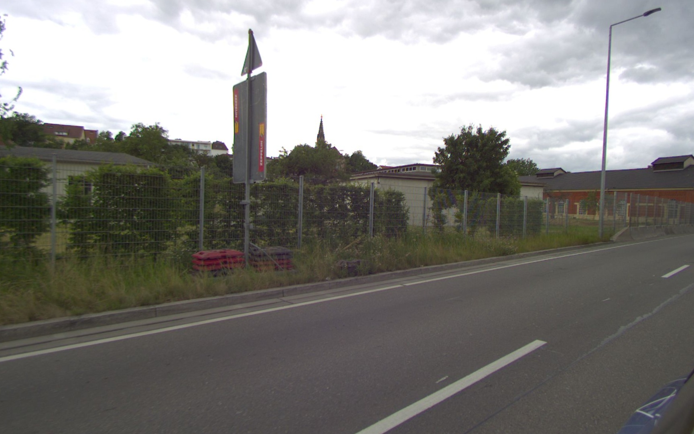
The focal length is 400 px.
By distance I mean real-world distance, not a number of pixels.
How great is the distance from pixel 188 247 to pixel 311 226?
3722 millimetres

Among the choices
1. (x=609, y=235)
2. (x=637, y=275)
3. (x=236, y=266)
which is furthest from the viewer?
(x=609, y=235)

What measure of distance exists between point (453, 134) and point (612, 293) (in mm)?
24149

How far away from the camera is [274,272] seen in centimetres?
755

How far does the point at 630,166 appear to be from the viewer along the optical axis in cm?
6944

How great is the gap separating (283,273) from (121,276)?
114 inches

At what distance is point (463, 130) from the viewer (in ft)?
97.9

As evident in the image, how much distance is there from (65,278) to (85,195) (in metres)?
2.33

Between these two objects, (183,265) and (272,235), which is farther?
(272,235)

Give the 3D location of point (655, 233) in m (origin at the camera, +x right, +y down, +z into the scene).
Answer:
(21.53, 1.14, 28.90)

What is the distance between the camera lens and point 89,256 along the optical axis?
7515mm

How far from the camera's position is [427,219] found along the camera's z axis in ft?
48.5

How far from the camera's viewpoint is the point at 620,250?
16.9 meters

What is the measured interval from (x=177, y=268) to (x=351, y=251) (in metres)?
3.83

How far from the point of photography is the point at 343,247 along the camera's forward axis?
31.0 feet

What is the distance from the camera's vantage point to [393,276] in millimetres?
9003

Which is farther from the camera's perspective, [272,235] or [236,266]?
[272,235]

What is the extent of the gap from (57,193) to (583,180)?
7964 centimetres

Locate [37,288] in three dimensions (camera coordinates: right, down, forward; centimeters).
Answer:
(-415, 91, 517)

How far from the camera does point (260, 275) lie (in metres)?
7.31

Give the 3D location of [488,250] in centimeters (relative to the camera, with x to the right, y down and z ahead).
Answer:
(449, 104, 1294)

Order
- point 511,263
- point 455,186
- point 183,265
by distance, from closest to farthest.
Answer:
1. point 183,265
2. point 511,263
3. point 455,186

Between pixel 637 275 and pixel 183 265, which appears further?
pixel 637 275
